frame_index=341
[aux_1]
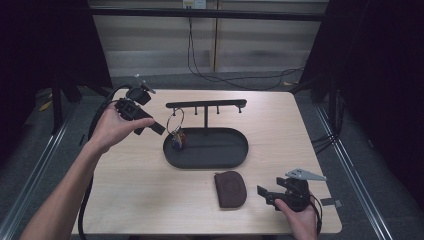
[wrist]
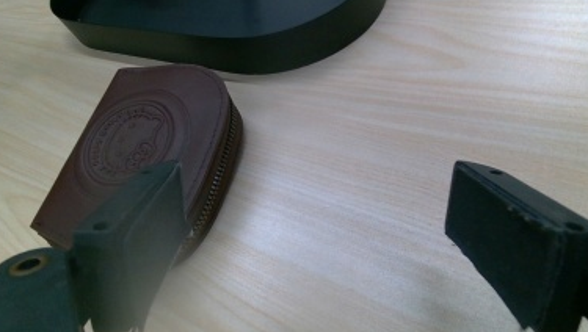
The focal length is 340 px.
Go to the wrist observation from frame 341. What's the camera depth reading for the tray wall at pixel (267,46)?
194mm

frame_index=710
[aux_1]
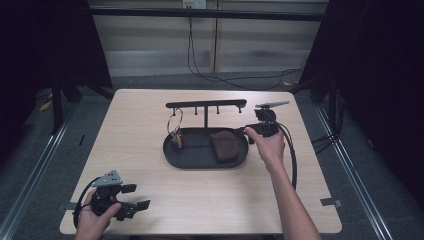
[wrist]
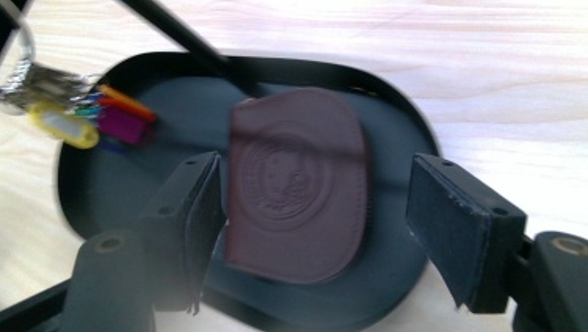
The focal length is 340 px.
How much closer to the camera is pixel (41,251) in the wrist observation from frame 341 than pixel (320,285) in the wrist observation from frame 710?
134mm

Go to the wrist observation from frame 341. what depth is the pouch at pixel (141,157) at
160mm

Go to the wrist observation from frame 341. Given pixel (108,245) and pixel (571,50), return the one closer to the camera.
pixel (108,245)

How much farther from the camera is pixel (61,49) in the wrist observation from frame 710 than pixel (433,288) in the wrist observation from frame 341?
246mm

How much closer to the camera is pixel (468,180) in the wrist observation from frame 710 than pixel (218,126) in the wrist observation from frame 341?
75mm

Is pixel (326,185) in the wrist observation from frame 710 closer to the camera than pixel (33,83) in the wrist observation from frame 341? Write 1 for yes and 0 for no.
1

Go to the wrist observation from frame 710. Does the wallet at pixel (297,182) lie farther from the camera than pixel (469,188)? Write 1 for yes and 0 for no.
1

